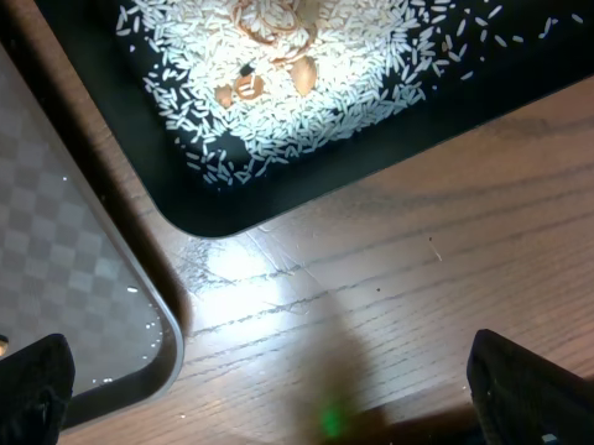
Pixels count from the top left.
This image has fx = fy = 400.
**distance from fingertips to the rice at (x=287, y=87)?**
Approx. 134 millimetres.

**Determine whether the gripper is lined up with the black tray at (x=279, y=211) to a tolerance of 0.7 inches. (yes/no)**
Yes.

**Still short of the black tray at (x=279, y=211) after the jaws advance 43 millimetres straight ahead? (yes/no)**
Yes.

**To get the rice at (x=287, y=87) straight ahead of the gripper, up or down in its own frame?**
Up.

